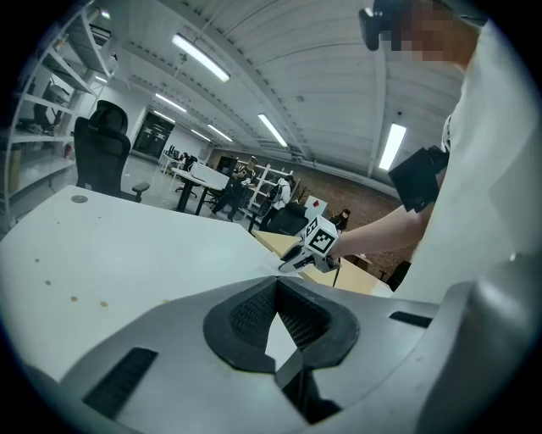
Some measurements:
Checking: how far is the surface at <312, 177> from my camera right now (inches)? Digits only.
159.7

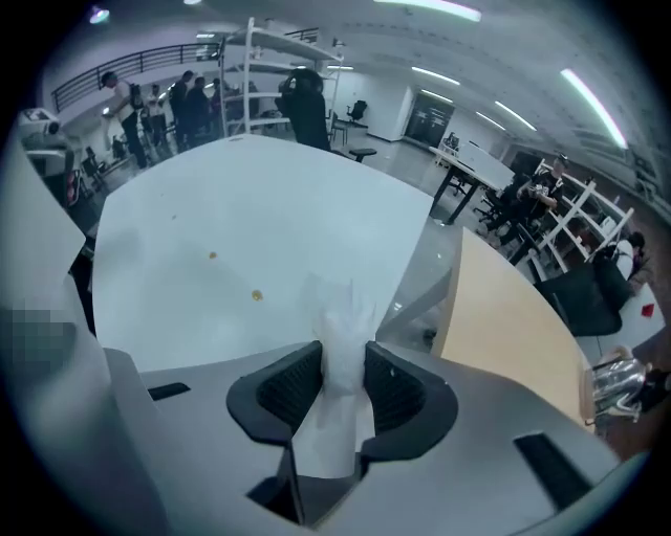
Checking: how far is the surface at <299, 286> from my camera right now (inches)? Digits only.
5.8

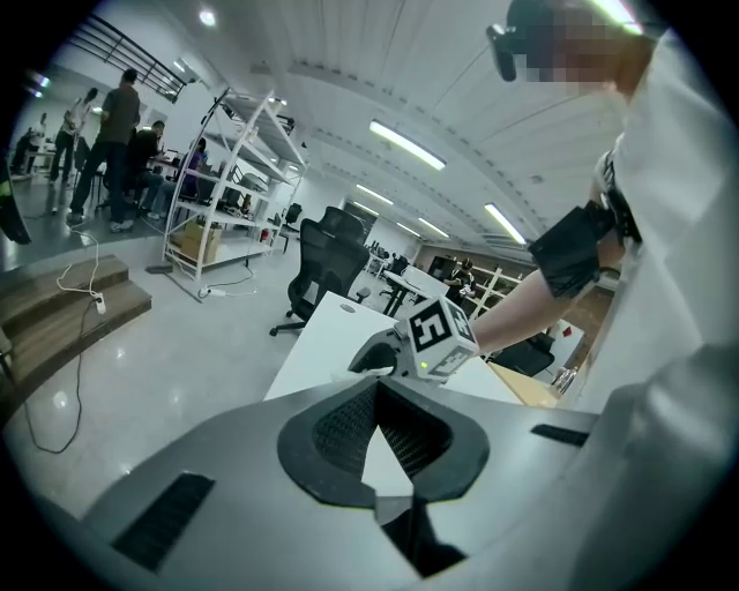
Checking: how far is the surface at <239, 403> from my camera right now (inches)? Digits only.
29.1

